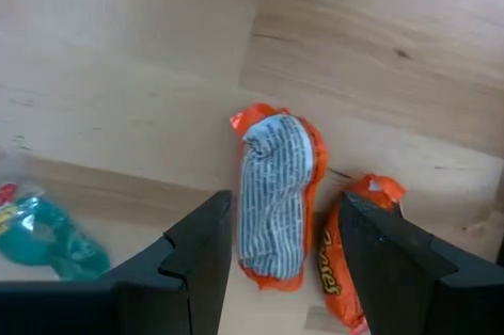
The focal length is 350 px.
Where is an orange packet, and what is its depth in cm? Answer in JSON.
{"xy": [280, 212], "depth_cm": 13.0}
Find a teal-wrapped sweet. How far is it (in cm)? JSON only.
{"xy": [57, 236], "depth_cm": 12.8}
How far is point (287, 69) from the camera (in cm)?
14.3
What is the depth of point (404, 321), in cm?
7.1
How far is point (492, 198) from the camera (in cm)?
17.2
